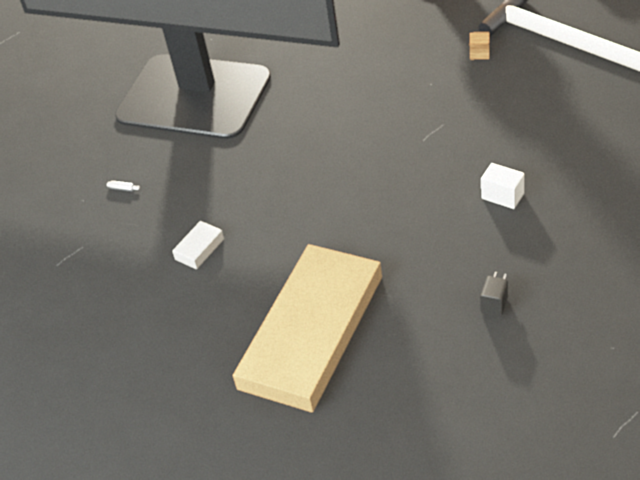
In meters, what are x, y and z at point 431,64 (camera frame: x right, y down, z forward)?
(0.177, -0.279, 1.835)

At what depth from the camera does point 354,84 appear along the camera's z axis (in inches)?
71.87

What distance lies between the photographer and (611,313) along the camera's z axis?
4.797 feet

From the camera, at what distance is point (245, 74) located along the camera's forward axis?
6.104ft

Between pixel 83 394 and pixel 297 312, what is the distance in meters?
0.294

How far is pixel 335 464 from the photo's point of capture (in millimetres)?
1364

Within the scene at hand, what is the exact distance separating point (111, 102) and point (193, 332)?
1.697ft

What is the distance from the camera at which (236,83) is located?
184.8 cm

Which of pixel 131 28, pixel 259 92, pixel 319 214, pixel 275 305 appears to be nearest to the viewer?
pixel 275 305

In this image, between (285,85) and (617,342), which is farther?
(285,85)

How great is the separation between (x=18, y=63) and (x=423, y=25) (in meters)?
0.693

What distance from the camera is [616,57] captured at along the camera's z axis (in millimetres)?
1766

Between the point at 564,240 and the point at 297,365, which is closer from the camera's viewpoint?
the point at 297,365

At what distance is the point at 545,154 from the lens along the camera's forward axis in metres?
1.668

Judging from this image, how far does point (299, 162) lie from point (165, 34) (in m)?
0.295

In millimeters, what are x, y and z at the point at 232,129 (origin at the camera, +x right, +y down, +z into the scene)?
(-135, -170, 1774)

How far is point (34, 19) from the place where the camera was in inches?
80.91
